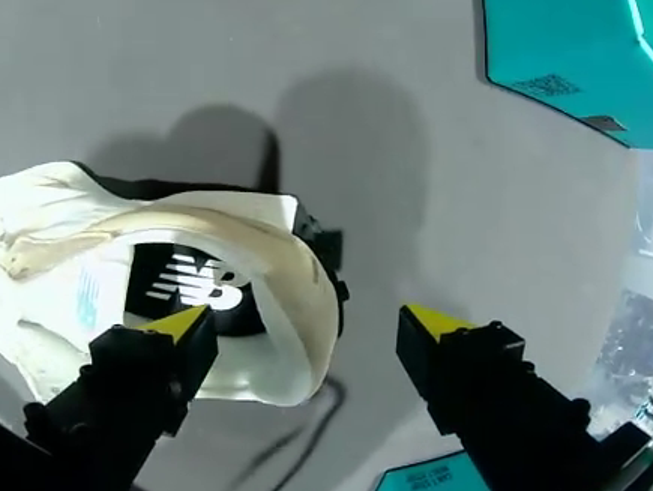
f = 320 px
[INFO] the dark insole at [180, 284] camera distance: 158 mm
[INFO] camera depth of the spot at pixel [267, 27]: 166 mm
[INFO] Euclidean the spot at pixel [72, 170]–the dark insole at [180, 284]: 108 mm
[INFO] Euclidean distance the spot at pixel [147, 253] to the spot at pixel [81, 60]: 147 mm
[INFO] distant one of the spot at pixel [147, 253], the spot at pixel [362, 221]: the spot at pixel [362, 221]
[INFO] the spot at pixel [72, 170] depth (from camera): 154 mm
